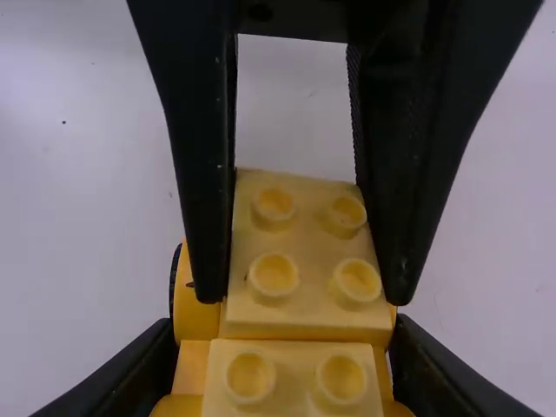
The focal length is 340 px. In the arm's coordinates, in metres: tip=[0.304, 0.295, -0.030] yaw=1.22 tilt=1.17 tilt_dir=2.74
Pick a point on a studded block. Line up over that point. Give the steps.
Studded block: pixel (304, 300)
Where the gripper would land: (281, 337)
Offset right in the picture ≈ 0.000 m
Offset up in the picture ≈ -0.006 m (measured in the arm's xy plane; from this camera angle, the point appears above the landing spot)
Picture right, in the arm's axes = (cos(yaw), sin(yaw)) = (cos(1.22), sin(1.22)) = (0.344, 0.939)
Picture up, in the arm's axes = (-sin(yaw), cos(yaw)) = (-0.939, 0.344)
Move = offset right × picture right + offset up × picture up = 0.000 × (0.344, 0.939) + (-0.006) × (-0.939, 0.344) = (0.006, -0.002) m
Goal = tip + move = (0.304, 0.295) + (0.006, -0.002) = (0.310, 0.293) m
Distance to move = √(0.006² + (-0.002)²) = 0.006 m
Lined up before the move (within 0.02 m)? 0.006 < 0.02, so yes
